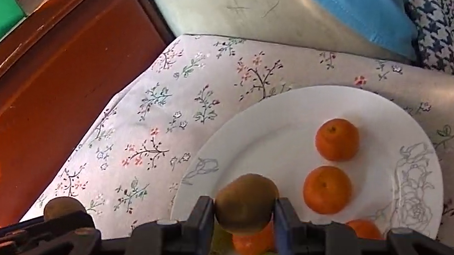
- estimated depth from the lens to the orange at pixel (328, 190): 23.3 cm
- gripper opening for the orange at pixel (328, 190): 3.4 cm
